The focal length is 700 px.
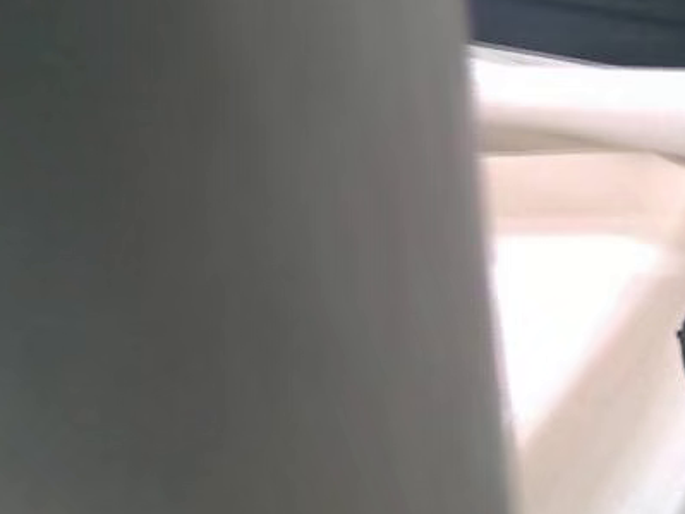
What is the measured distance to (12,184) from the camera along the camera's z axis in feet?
0.378

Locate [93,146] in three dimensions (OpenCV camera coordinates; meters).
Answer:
(-0.038, -0.017, 0.113)

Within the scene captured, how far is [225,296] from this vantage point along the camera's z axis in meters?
0.100

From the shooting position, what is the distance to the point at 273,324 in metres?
0.096

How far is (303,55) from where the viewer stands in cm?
9.4

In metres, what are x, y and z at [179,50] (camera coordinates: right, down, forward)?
(-0.015, -0.019, 0.065)

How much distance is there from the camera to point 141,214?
10.9cm

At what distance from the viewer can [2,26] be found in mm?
63

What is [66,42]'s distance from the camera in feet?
0.210

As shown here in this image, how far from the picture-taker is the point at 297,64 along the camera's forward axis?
0.081 meters

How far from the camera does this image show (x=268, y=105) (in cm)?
7.2

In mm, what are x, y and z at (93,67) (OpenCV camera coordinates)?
(-23, -18, 69)
